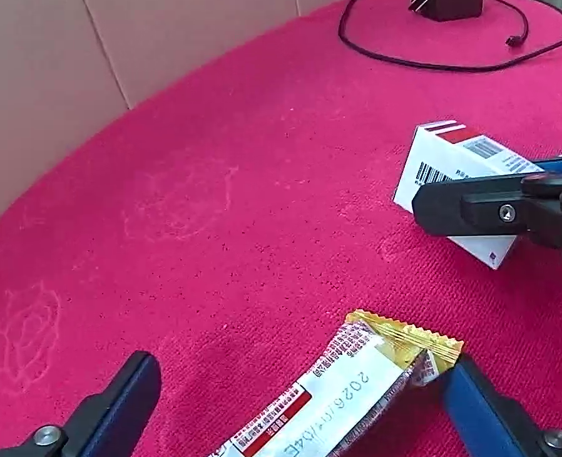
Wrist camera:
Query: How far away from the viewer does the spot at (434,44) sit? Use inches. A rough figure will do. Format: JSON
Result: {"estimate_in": 11}
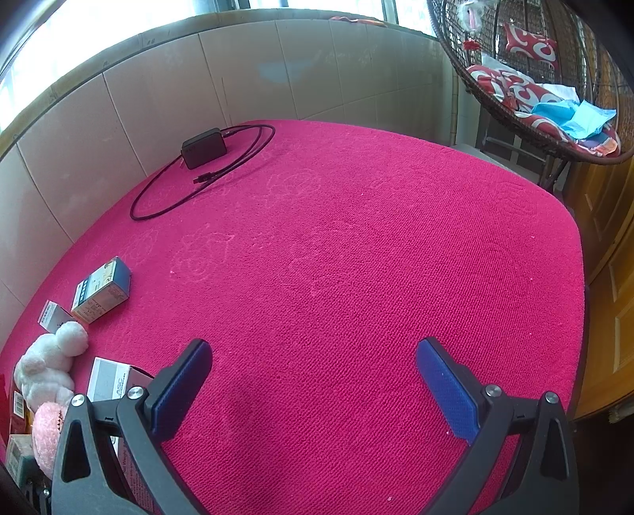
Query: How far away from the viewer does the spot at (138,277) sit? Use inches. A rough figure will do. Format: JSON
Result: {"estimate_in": 7}
